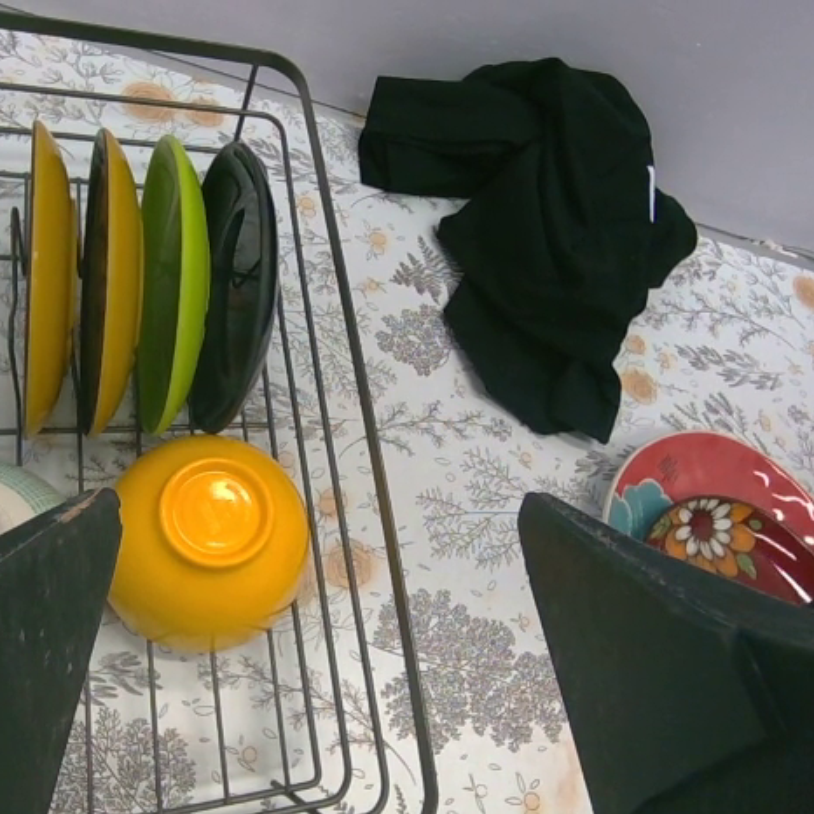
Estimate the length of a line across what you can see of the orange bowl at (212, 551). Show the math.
Physical span: about 10.1 cm
Edges: (203, 650), (216, 437)
Span in pixels = sqrt((216 - 203)^2 + (650 - 437)^2) = 213 px
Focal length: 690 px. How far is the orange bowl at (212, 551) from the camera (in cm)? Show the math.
Distance = focal length * physical span / span in pixels = 690 * 10.1 / 213 = 32.7 cm
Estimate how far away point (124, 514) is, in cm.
31.1
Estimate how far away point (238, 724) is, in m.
0.35
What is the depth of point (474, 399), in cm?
47.5
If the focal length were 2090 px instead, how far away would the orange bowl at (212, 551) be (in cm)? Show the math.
Distance = focal length * physical span / span in pixels = 2090 * 10.1 / 213 = 99.1 cm
